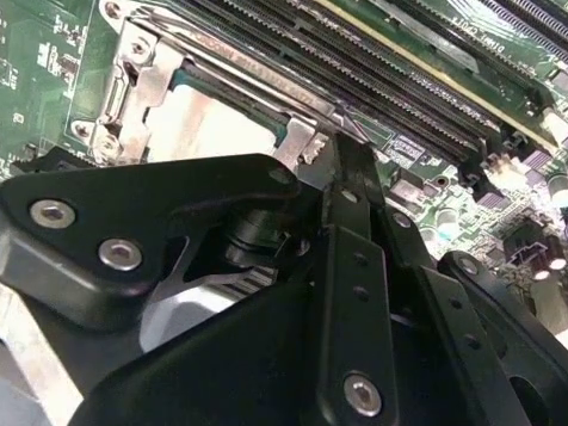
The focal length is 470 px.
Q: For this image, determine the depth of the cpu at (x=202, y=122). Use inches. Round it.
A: About 7 in.
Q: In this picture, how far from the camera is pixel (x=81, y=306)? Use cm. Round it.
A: About 7 cm.
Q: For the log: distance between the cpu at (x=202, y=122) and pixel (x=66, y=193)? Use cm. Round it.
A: About 9 cm.
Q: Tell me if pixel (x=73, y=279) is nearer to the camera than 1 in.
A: No.
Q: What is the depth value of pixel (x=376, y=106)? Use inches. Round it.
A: About 6 in.
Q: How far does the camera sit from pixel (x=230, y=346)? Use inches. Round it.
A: About 3 in.
